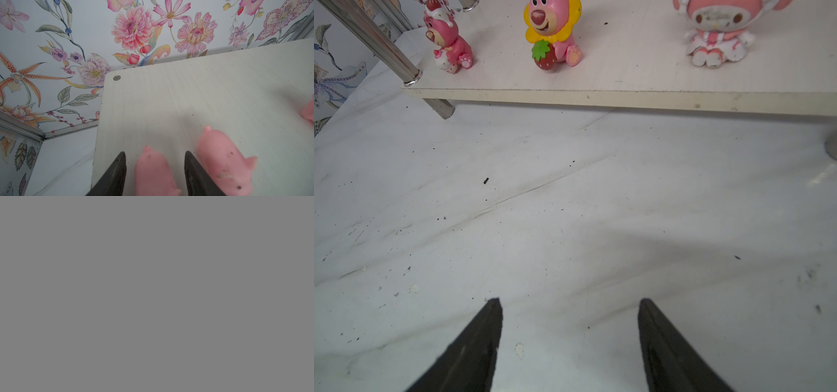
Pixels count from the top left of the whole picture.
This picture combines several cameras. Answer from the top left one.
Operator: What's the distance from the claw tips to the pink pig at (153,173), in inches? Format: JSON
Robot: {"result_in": 0.6}
